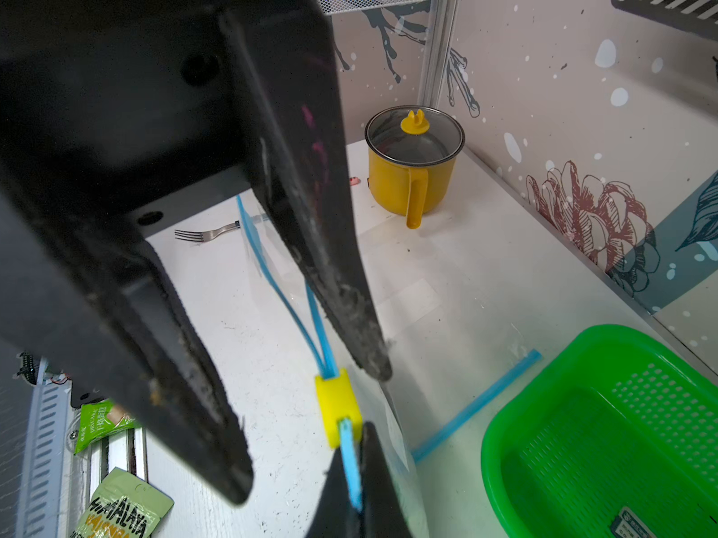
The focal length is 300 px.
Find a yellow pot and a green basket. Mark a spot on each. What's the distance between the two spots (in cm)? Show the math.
Yellow pot: at (415, 142), depth ~ 51.0 cm
Green basket: at (619, 432), depth ~ 37.5 cm
Difference across the image ~ 44.9 cm
Depth difference = 51.0 - 37.5 = 13.5 cm
Total distance = sqrt(difference across the image**2 + depth difference**2) = sqrt(44.9**2 + 13.5**2) = 46.9 cm
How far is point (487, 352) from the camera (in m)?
0.438
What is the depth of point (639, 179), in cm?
45.5
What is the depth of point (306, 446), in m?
0.374
